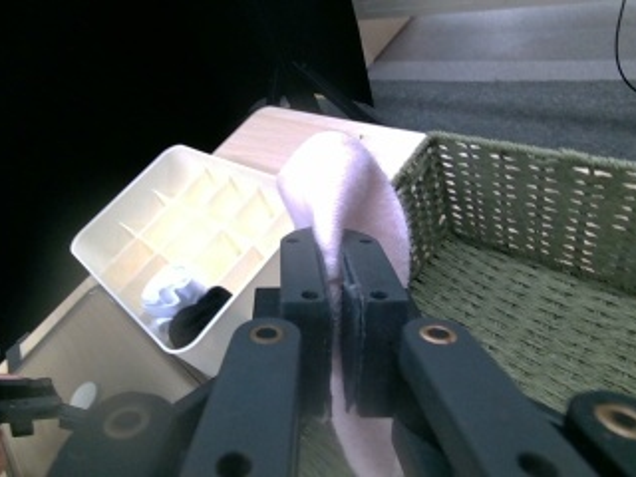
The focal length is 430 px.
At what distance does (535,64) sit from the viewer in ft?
4.999

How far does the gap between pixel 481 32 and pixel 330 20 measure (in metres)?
0.752

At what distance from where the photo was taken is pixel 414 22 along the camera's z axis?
2.021 metres

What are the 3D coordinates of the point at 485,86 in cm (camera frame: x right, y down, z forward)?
(58.7, -53.5, 155.5)

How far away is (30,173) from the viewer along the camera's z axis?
3.912ft

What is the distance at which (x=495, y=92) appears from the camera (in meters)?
1.518

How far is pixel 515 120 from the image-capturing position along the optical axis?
1.397m

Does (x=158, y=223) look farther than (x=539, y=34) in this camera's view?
No

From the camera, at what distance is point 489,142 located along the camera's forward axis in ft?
1.026

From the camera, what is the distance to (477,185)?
35.0cm

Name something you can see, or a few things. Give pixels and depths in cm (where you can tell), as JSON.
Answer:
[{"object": "pink sock", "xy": [340, 193]}, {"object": "cream divided box", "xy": [175, 227], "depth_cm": 53.0}, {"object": "green woven basket", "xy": [565, 299], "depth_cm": 33.8}]

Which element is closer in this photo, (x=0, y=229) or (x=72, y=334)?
(x=72, y=334)

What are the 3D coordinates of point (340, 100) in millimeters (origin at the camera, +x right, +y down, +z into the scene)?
(80, -502, 1574)

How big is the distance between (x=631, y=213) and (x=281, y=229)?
0.294 meters

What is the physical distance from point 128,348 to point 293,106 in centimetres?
142.6

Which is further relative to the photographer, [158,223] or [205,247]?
[158,223]

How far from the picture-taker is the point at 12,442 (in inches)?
17.74

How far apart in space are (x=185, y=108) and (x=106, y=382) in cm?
121.4
